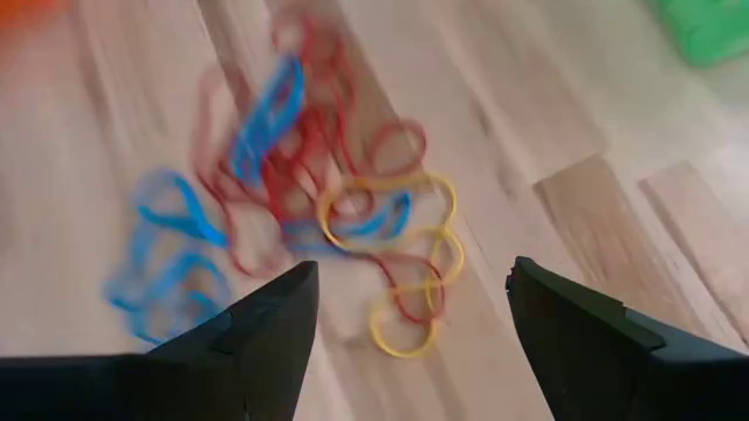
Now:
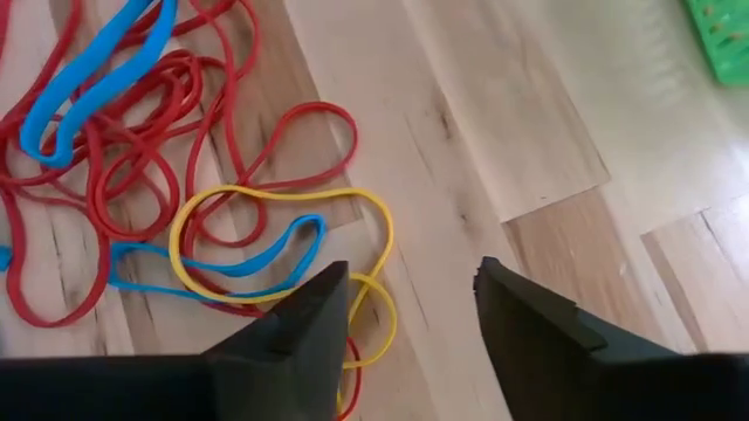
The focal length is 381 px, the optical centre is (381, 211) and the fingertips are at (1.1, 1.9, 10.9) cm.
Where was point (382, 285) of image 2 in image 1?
[451, 232]
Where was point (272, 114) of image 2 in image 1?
[368, 132]
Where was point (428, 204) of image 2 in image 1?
[477, 178]
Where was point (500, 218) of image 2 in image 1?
[529, 182]
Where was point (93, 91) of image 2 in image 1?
[262, 139]
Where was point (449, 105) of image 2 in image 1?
[484, 108]
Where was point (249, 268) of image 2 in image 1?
[366, 230]
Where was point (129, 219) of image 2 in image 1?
[290, 209]
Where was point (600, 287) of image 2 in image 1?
[608, 222]
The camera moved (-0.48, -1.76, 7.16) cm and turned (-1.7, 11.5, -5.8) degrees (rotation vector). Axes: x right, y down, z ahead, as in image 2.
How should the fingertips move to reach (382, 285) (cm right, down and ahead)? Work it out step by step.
Same point in image 1: (451, 232)
Lens distortion: small
Corrected for the turn = (451, 232) rotated by (1.7, -11.5, 5.8) degrees = (372, 223)
Shift in y = 223 - 285 = -62 px
Pixels from centre = 223 - 211 = 12 px
Depth = (focal length * move down - pixels from centre * move ahead) / shift = (381 * (-1.76) - 12 * 7.16) / (-62) = (-670.56 - 85.92) / (-62) = -756.48 / (-62) = 12.2 cm
Right of the camera = (x - centre x) * depth / focal length = (382 - 381) * 12.2 / 381 = 0.0 cm
Down from the camera = (y - centre y) * depth / focal length = (285 - 211) * 12.2 / 381 = 2.4 cm
Offset = (right, down, depth) - fingertips = (0.0, 2.4, 12.2) - (1.1, 1.9, 10.9) = (-1.1, 0.5, 1.3) cm
Would closing now pinch that exact spot? maybe
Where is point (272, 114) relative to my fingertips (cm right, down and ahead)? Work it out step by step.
Same point in image 1: (368, 132)
Lens distortion: small
Corrected for the turn = (368, 132) rotated by (1.7, -11.5, 5.8) degrees = (299, 113)
Shift in x = 299 - 272 = 27 px
Pixels from centre = 299 - 381 = -82 px
Depth = (focal length * move right - pixels from centre * move ahead) / shift = (381 * (-0.48) - (-82) * 7.16) / 27 = (-182.88 - (-587.12)) / 27 = 404.24 / 27 = 15.0 cm
Right of the camera = (x - centre x) * depth / focal length = (272 - 381) * 15.0 / 381 = -4.3 cm
Down from the camera = (y - centre y) * depth / focal length = (114 - 211) * 15.0 / 381 = -3.8 cm
Offset = (right, down, depth) - fingertips = (-4.3, -3.8, 15.0) - (1.1, 1.9, 10.9) = (-5.4, -5.7, 4.1) cm
Would closing now pinch that exact spot? no
